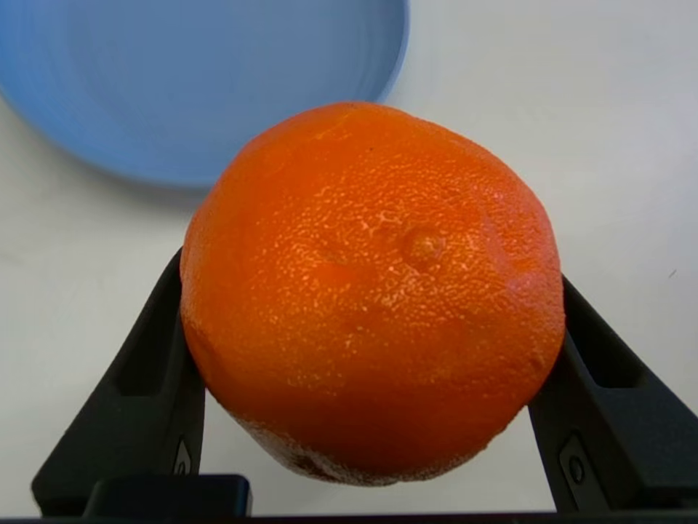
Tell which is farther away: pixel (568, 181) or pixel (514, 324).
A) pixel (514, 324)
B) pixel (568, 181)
B
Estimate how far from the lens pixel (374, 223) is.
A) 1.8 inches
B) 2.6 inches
B
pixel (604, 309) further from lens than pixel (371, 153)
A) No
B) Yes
B
